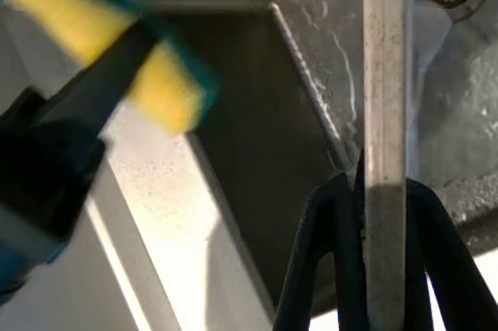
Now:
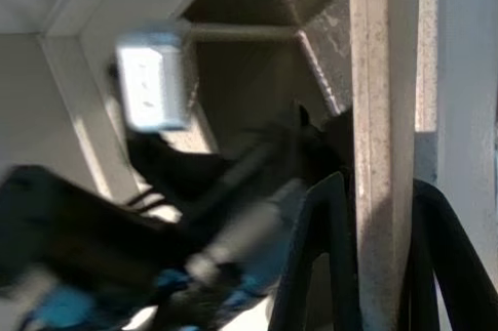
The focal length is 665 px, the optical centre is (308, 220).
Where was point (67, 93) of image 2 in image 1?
[34, 70]
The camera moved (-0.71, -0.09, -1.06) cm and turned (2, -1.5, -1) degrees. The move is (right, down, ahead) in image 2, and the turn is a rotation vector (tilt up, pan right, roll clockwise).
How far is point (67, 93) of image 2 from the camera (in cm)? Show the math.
In image 1: (34, 70)
Lens distortion: small
Corrected for the turn = (34, 70) rotated by (-2, 1.5, 1) degrees = (58, 91)
Disparity in x = 58 - 67 = -9 px, too small to triangulate
Depth by eye ~ 94.3 cm
